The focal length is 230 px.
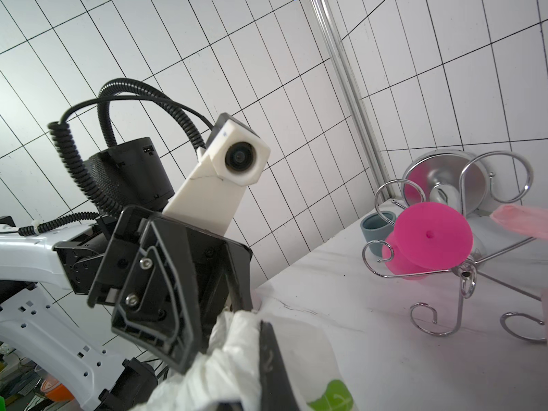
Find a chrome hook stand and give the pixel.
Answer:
[464,270]

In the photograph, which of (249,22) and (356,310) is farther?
(249,22)

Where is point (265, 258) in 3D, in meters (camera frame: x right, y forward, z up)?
(-0.031, 0.726, -0.155)

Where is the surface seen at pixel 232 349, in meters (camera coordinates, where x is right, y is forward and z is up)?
(-0.013, 0.072, -0.043)

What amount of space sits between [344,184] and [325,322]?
0.433 metres

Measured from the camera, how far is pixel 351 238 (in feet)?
2.215

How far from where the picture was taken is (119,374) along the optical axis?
34.7cm

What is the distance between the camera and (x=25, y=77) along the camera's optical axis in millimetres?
466

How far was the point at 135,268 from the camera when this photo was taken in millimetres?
132

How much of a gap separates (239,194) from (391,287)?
1.371 ft

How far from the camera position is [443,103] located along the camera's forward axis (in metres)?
0.509

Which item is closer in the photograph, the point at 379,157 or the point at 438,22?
the point at 438,22

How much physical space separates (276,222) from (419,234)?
1.499ft

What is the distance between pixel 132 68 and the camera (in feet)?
1.743

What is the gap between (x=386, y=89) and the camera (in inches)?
24.10

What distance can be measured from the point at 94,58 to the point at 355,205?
2.657 feet

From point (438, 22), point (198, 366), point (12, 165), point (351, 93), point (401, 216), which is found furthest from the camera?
point (351, 93)

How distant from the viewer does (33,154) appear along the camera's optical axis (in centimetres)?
49.9
